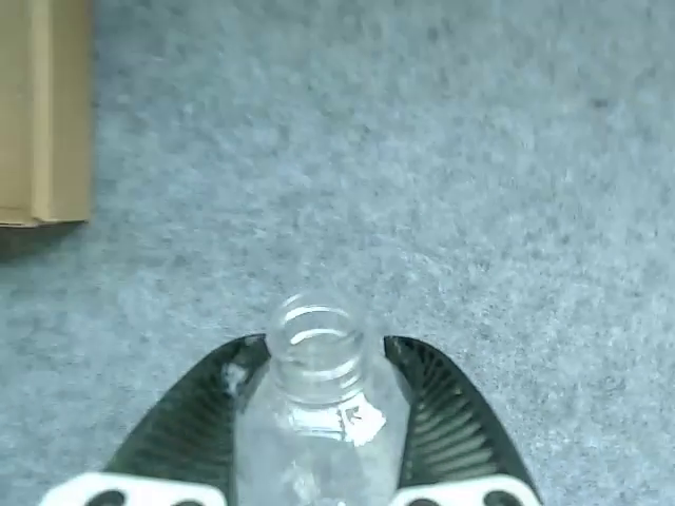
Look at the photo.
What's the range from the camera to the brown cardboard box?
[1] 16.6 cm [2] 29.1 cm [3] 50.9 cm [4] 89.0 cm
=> [1]
